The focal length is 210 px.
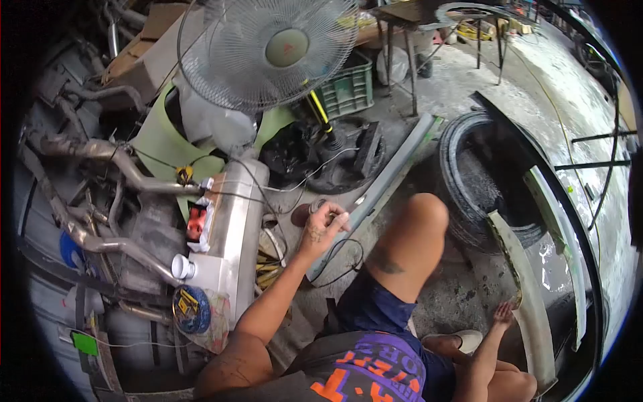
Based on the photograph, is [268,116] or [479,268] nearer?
[479,268]

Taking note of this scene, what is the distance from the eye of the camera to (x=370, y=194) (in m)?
0.855

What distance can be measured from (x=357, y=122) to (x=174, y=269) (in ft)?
3.736

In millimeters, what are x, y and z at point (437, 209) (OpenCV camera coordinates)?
(207, 19, 363)

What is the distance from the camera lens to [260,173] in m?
0.888

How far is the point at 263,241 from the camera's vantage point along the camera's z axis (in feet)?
3.318

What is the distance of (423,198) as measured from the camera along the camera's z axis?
36.7 centimetres

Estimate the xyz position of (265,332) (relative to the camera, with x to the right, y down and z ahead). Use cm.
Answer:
(-14.2, 28.4, 35.9)

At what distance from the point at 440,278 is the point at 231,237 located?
0.839m

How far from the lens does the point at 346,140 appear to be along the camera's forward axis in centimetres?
100.5

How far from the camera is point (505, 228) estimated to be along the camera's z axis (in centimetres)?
46.8

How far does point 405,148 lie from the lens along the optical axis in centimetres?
88.2

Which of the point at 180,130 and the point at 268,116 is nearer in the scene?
the point at 180,130

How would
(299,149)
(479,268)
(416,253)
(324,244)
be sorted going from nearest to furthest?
(416,253)
(324,244)
(479,268)
(299,149)

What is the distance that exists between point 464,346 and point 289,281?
26.99 inches

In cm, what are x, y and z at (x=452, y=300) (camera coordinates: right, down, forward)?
(47.9, 39.8, 63.8)

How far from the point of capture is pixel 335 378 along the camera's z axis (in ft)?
0.636

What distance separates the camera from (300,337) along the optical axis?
0.776 m

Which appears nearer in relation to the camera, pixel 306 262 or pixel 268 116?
pixel 306 262

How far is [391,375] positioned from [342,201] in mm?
770

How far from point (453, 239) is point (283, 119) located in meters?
1.100

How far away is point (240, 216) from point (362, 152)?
0.609 metres

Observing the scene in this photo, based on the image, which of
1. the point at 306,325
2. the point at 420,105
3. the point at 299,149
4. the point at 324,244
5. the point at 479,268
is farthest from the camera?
the point at 420,105
